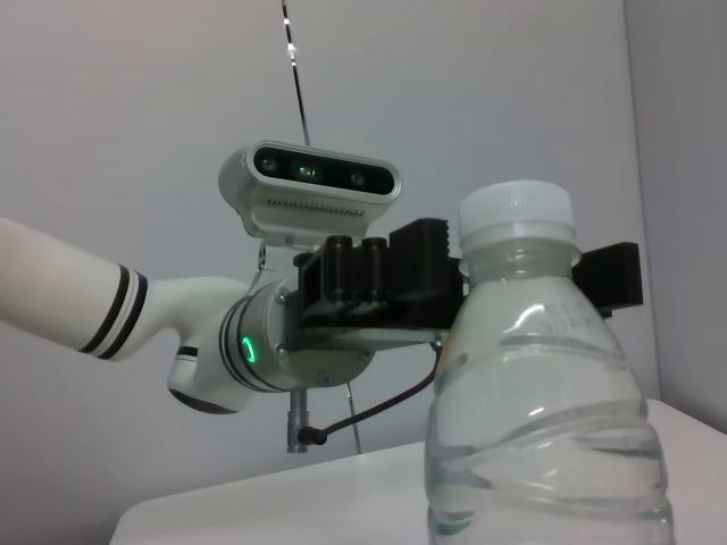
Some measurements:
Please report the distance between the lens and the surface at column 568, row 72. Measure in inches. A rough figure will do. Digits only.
30
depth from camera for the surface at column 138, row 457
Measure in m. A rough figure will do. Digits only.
0.73
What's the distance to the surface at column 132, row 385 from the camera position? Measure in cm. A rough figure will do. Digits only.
72
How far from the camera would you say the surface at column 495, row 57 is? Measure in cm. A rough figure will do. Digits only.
75
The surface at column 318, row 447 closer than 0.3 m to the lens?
no
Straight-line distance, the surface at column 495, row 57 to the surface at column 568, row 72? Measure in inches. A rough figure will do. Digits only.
3
